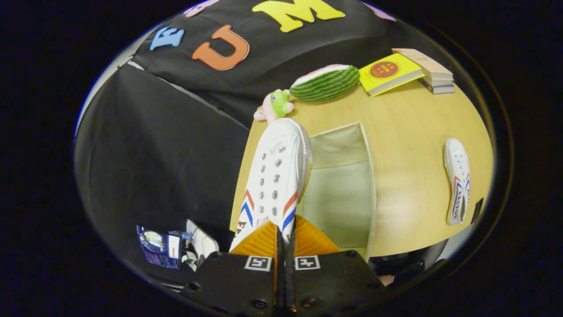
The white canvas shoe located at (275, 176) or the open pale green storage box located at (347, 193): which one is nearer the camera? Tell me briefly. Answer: Looks like the white canvas shoe.
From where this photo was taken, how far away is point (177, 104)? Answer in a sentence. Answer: It's roughly 63.4 cm from the lens.
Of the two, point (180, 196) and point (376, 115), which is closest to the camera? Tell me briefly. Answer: Going with point (376, 115).
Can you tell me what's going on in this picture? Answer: A gripper holds a white sneaker with red and blue stripes near an open box on a wooden table, with a matching shoe, books, a watermelon toy and a small plush around it, and colourful letters on black cloth behind.
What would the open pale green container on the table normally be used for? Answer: Storing or holding things
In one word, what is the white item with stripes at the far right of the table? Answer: Shoe
